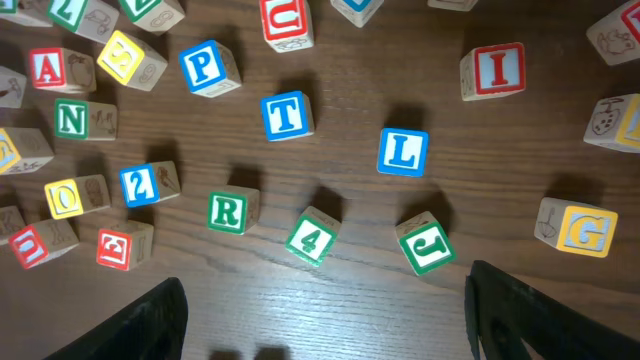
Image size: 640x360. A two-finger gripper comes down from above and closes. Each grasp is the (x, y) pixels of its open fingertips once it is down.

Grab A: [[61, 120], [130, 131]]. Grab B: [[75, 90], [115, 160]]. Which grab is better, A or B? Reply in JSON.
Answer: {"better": "A", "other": "blocked"}

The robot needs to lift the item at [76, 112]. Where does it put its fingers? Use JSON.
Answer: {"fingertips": [[79, 158], [120, 87]]}

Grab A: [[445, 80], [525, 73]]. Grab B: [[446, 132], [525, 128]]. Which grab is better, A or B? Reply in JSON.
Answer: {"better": "A", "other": "misses"}

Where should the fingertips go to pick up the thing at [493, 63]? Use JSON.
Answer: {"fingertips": [[474, 130], [486, 21]]}

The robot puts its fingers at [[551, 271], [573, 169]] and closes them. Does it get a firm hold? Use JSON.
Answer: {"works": true}

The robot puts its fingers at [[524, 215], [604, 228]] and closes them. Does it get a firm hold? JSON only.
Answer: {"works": true}

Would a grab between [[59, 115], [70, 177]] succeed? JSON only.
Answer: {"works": false, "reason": "finger_hits_object"}

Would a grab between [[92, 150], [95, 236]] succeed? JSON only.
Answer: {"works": true}

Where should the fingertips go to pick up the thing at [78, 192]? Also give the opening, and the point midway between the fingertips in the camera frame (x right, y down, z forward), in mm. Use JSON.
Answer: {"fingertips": [[79, 150], [99, 236]], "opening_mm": 77, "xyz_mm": [-199, 14, 282]}

